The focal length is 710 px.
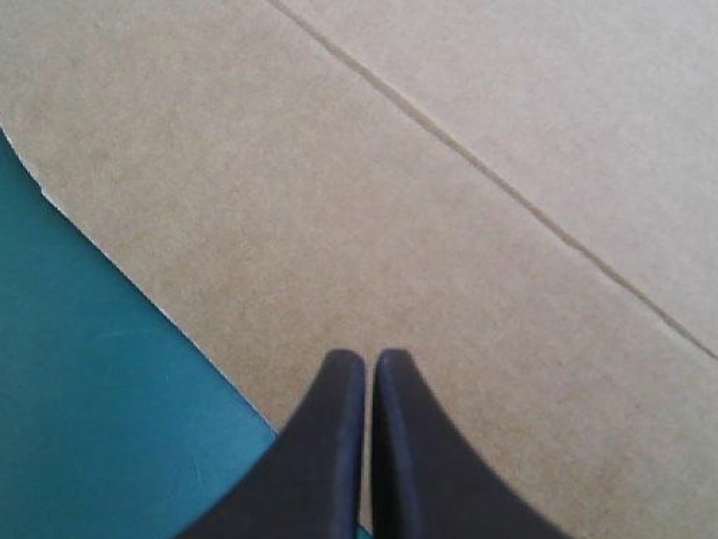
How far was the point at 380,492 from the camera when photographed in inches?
4.00

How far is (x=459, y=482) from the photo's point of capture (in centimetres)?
8.2

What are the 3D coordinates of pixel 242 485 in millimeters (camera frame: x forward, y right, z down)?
(81, -13, 24)

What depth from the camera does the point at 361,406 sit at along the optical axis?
0.102 m

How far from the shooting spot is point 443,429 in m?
0.094

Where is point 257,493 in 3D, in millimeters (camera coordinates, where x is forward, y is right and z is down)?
(79, -11, 24)

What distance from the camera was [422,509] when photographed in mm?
76

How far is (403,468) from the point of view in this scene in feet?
0.279

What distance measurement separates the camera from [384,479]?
0.095 metres

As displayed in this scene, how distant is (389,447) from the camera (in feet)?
0.299

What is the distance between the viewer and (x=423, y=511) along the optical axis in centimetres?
7.6
